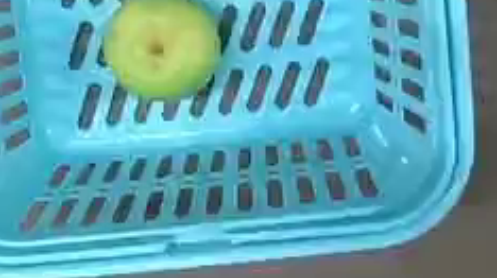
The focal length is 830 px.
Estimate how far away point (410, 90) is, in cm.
52.3
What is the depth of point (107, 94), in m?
0.635
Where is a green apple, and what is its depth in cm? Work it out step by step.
Location: (160, 47)
Edges: (105, 44), (219, 44)
Span in the image = 219 − 105 = 114 px
Actual span ≈ 7.9 cm
Depth = focal length × actual span / span in the image = 830 × 7.9 / 114 = 57.5 cm
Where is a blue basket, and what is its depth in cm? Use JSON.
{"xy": [326, 143], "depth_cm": 60.9}
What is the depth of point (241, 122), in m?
0.636
